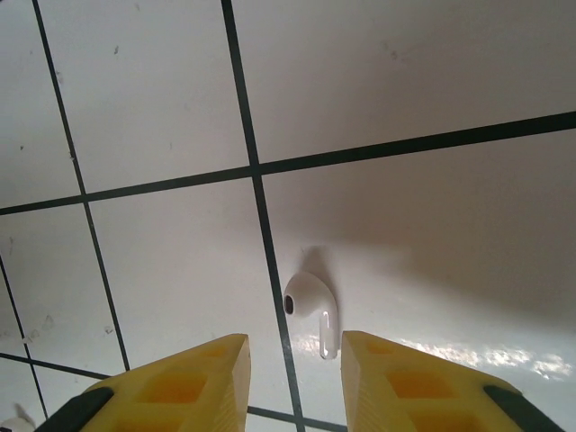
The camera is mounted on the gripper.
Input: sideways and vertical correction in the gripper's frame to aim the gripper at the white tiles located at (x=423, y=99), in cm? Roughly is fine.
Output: right: 4 / up: 6
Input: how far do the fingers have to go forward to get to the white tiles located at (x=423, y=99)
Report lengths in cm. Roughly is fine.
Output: 3
